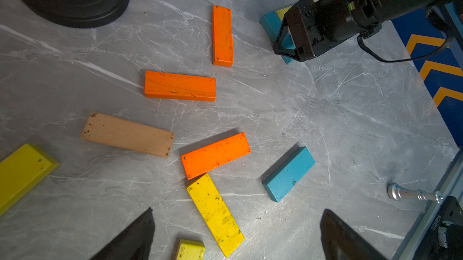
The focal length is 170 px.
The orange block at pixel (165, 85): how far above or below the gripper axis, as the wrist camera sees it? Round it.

up by 3 cm

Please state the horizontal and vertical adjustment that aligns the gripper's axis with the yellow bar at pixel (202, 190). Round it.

left by 4 cm, then down by 7 cm

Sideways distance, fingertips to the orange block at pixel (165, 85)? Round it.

left by 9 cm

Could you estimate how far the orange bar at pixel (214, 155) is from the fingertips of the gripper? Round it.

13 cm

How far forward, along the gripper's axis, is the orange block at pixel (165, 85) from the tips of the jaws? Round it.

15 cm

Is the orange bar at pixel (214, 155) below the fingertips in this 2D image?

no

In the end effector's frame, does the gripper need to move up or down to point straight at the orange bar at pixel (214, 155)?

down

